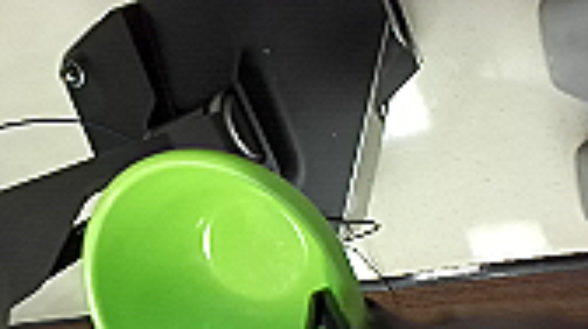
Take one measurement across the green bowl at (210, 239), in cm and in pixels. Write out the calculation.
Actual span ≈ 12.2 cm
Opposite edges: (85, 239), (337, 239)
Apparent span = 337 - 85 = 252 px
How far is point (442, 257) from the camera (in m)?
0.802
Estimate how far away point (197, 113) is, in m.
0.480
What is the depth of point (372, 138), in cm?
50.2
